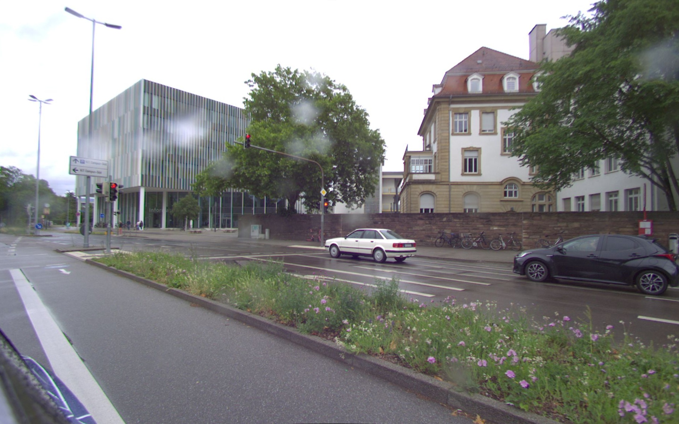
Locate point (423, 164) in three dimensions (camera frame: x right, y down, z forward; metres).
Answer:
(11.01, -5.56, 43.61)

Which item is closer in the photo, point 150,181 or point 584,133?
point 584,133

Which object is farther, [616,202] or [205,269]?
[616,202]

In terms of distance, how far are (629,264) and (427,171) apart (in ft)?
116

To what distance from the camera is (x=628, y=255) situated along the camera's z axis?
353 inches

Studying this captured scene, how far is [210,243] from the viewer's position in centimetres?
3263

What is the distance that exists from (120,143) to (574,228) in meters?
80.8

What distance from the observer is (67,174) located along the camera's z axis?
1814 cm

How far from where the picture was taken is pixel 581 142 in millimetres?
16531

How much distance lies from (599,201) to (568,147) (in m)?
17.8

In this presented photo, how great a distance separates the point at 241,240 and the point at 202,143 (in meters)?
47.3

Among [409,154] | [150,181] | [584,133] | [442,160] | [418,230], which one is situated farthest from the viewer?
[150,181]

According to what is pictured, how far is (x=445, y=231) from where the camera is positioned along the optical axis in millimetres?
23337

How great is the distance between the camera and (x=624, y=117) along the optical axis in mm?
15792

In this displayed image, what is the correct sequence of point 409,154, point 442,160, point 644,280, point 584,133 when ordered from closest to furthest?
point 644,280, point 584,133, point 442,160, point 409,154

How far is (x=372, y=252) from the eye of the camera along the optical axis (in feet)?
48.1

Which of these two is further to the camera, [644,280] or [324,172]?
[324,172]

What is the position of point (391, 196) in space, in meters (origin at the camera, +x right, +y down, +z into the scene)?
(11.46, -2.66, 70.36)

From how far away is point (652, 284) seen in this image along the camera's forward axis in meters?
8.58

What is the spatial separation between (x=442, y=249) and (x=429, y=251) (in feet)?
5.23

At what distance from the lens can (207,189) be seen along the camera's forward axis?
102 ft

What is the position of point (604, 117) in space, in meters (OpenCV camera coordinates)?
(12.10, -4.06, 15.77)

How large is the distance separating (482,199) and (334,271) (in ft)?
88.7
